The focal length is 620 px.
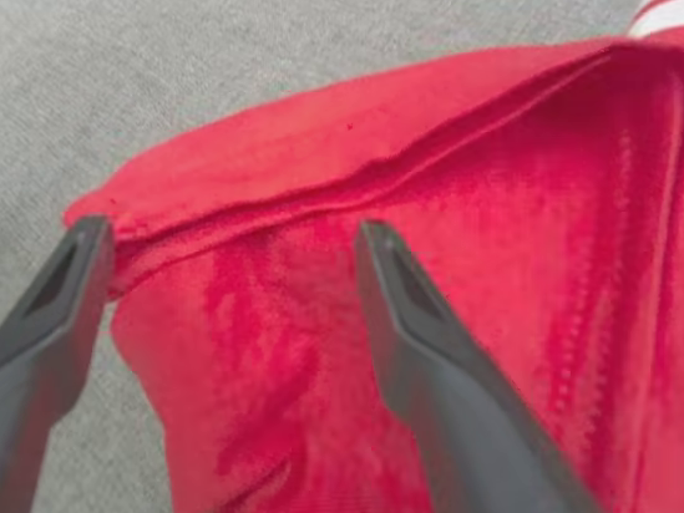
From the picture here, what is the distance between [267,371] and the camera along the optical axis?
4.90 inches

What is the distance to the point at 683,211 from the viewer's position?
0.350 feet

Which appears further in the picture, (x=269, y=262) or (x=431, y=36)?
(x=431, y=36)

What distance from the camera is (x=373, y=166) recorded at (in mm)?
115

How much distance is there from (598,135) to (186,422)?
94mm

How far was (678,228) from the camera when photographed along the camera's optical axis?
0.348 feet

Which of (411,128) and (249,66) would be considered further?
(249,66)

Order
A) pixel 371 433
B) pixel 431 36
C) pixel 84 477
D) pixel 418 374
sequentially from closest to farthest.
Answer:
pixel 418 374 < pixel 371 433 < pixel 84 477 < pixel 431 36

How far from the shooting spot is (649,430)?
0.102m

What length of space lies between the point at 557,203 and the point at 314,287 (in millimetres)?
45

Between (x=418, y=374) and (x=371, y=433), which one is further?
(x=371, y=433)

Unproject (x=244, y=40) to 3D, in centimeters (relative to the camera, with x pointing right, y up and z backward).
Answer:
(-3.6, 8.3, -22.6)

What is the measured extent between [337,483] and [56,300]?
7.1 cm

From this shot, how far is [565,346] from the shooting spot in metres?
0.107

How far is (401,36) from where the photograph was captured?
21.0 cm

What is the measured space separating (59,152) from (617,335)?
0.199m

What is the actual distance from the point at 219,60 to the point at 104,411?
0.434ft

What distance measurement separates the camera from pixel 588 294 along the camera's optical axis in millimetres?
108

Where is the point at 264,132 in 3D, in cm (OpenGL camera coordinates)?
(-1.6, 2.6, -12.5)

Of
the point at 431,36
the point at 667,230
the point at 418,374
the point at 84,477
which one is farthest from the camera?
the point at 431,36

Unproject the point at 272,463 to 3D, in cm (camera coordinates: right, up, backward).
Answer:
(-1.4, -4.1, -12.7)

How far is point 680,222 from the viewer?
0.106 m

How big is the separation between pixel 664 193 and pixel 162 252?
88mm
